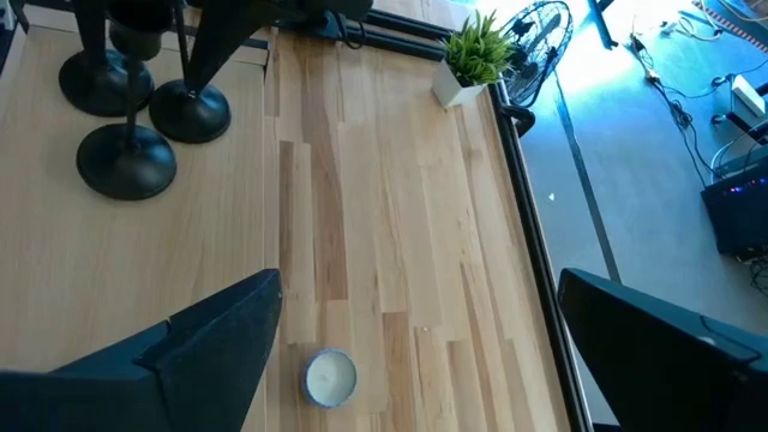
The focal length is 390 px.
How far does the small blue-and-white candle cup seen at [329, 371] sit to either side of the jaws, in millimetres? 82 left
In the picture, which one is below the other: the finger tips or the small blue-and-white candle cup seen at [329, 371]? the small blue-and-white candle cup seen at [329, 371]
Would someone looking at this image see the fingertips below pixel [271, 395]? no
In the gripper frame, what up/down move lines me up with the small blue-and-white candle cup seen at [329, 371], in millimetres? 265 down
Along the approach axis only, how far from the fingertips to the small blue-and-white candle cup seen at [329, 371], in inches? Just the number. 10.0
